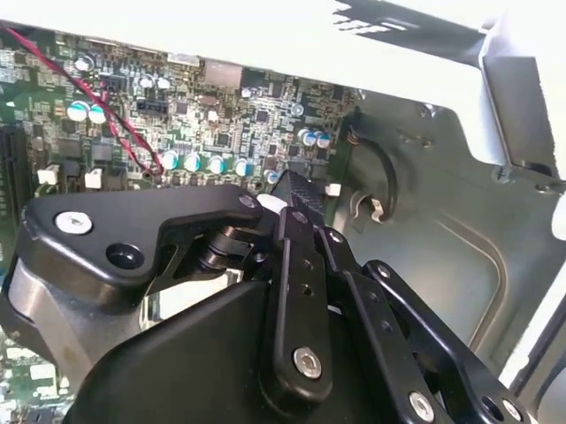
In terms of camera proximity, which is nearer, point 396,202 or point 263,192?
point 396,202

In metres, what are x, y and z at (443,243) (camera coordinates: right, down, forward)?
(0.071, 0.014, 0.154)

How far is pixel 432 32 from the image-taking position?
0.073 m

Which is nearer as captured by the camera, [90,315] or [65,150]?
[90,315]

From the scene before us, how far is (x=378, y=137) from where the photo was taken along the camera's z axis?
0.197 meters

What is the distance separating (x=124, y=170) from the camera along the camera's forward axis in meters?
0.194

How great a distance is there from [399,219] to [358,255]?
47mm

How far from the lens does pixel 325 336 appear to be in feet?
0.237

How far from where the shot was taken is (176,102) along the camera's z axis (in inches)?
7.38

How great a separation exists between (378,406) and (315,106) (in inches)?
6.87

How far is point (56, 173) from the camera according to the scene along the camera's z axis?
0.172 m

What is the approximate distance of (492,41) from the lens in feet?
0.249

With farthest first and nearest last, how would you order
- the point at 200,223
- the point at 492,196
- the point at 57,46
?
the point at 57,46 → the point at 492,196 → the point at 200,223

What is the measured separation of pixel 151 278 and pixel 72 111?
141 millimetres

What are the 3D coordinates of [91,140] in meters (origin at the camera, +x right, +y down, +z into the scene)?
(-0.101, -0.038, 0.184)

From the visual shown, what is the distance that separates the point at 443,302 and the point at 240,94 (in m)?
0.147

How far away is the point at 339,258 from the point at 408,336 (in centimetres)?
3.1

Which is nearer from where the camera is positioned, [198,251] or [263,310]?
[263,310]

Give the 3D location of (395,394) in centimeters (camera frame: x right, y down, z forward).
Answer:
(2.1, 3.4, 6.5)

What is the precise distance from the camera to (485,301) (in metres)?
0.132

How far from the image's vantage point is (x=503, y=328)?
121mm

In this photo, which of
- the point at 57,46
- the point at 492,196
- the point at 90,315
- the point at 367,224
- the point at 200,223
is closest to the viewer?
the point at 90,315

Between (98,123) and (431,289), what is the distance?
18.5 centimetres
